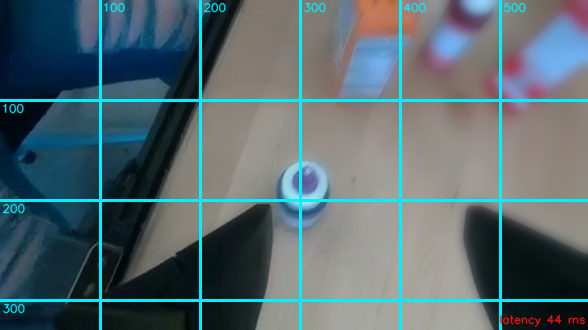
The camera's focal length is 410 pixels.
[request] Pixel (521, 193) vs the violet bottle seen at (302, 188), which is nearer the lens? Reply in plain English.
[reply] The violet bottle seen at (302, 188), by the look of it.
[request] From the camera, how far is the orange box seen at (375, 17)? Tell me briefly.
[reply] Roughly 25.0 cm from the viewpoint.
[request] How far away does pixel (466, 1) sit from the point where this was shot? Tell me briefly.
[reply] Looks like 29.8 cm.
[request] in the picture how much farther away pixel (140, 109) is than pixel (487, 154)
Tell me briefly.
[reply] Approximately 82.9 cm.
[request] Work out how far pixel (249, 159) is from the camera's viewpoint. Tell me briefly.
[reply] About 35.0 cm.
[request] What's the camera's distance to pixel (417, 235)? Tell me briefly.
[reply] About 33.3 cm from the camera.
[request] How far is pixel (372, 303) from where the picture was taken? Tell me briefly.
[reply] Roughly 31.8 cm from the viewpoint.
